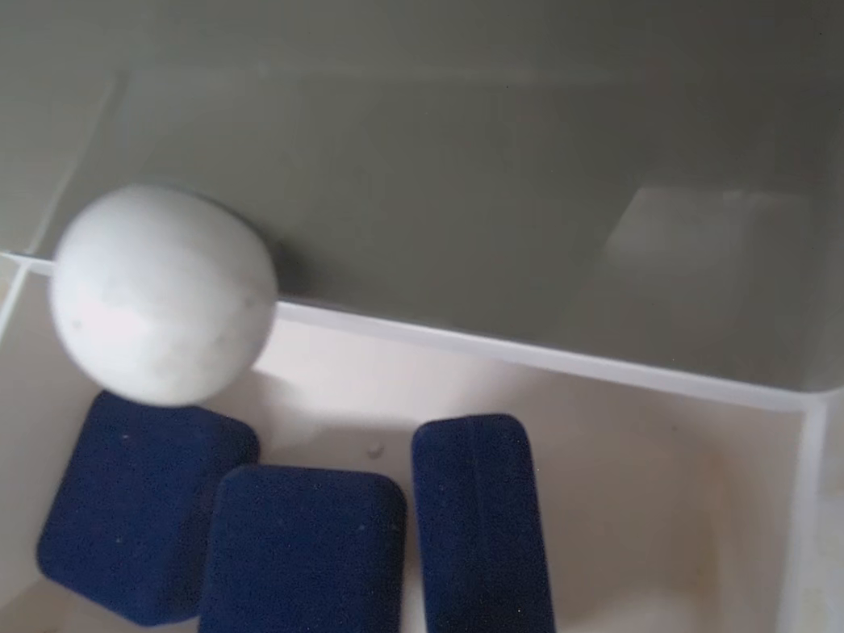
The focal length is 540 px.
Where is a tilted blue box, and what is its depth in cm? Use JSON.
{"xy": [482, 559], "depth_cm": 11.0}
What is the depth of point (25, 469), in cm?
15.9
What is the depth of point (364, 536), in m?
0.140
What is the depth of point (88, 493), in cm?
16.4
